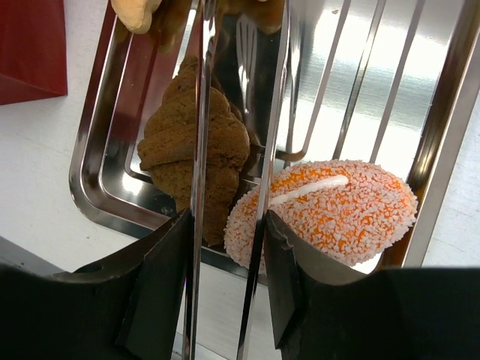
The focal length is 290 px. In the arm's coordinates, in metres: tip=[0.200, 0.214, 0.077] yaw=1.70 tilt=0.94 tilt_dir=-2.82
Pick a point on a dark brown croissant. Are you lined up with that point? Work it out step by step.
Dark brown croissant: at (169, 149)
Where the gripper would land if lowered vertically: (240, 213)
Error right in the image ~ -0.037 m
Error up in the image ~ 0.036 m
Image right, in the arm's axes = (cos(yaw), sin(yaw)) = (cos(1.70), sin(1.70)) = (-0.129, 0.992)
Image up, in the arm's axes = (-sin(yaw), cos(yaw)) = (-0.992, -0.129)
Move = error right * image right + error up * image up = -0.037 * (-0.129, 0.992) + 0.036 * (-0.992, -0.129) = (-0.031, -0.041) m
Goal = tip + move = (0.200, 0.214) + (-0.031, -0.041) = (0.169, 0.173) m
Distance to move = sqrt((-0.031)**2 + (-0.041)**2) = 0.051 m
Lined up (within 0.02 m)? 0.051 >= 0.02, so no
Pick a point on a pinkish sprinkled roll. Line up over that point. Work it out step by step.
Pinkish sprinkled roll: at (337, 209)
Where the gripper would land if lowered vertically: (240, 213)
Error right in the image ~ 0.054 m
Error up in the image ~ 0.004 m
Image right, in the arm's axes = (cos(yaw), sin(yaw)) = (cos(1.70), sin(1.70)) = (-0.129, 0.992)
Image up, in the arm's axes = (-sin(yaw), cos(yaw)) = (-0.992, -0.129)
Move = error right * image right + error up * image up = 0.054 * (-0.129, 0.992) + 0.004 * (-0.992, -0.129) = (-0.011, 0.053) m
Goal = tip + move = (0.200, 0.214) + (-0.011, 0.053) = (0.189, 0.267) m
Distance to move = sqrt((-0.011)**2 + 0.053**2) = 0.054 m
Already lined up (within 0.02 m)? 0.054 >= 0.02, so no
